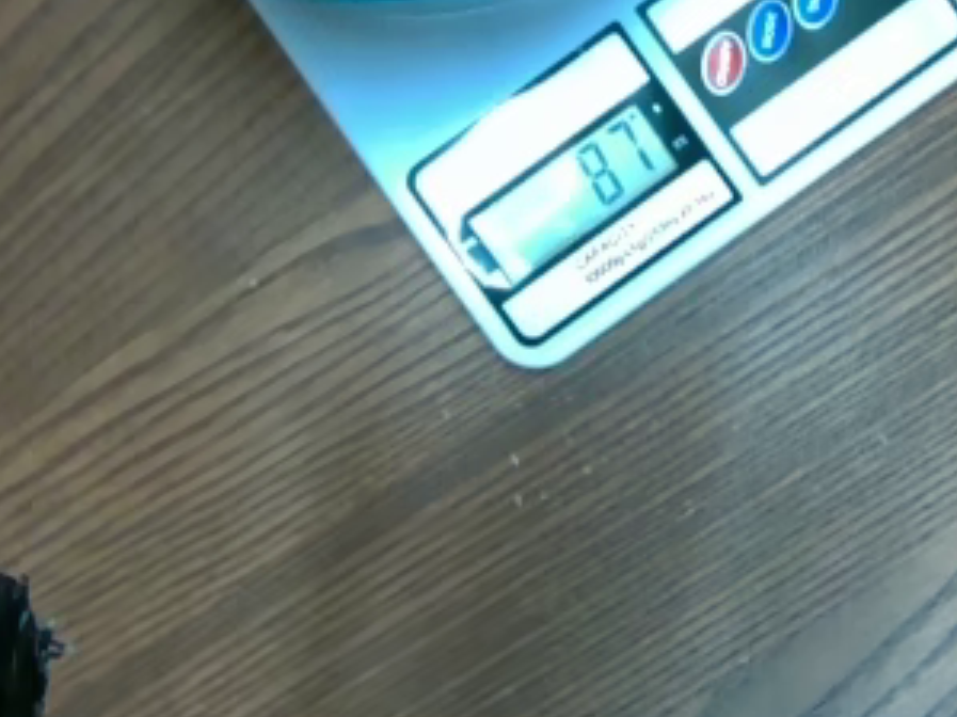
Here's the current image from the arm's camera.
<question>How wide should I open the fingers to get around the display at pixel (x=619, y=164)? [millimetres] Answer in JSON.</question>
<answer>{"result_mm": 20}</answer>
<question>longest dimension the display at pixel (x=619, y=164)
[millimetres] Answer in JSON.</question>
<answer>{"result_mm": 52}</answer>
<question>How far does the display at pixel (x=619, y=164) lie from the point of view of this shot? [millimetres] Answer in JSON.</question>
<answer>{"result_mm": 267}</answer>
